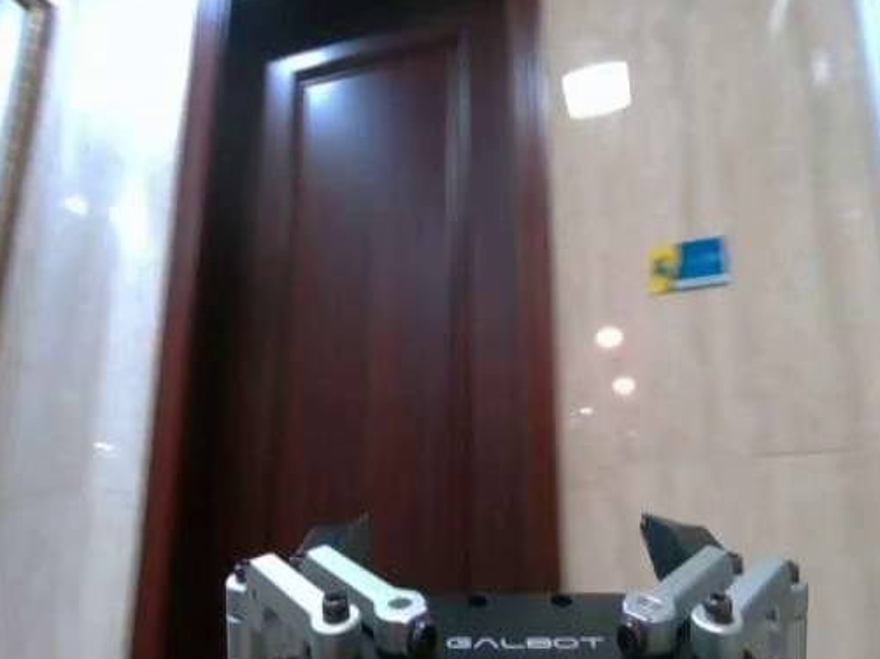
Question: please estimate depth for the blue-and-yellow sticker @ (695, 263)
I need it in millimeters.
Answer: 925

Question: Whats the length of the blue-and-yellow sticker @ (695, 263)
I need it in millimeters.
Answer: 122

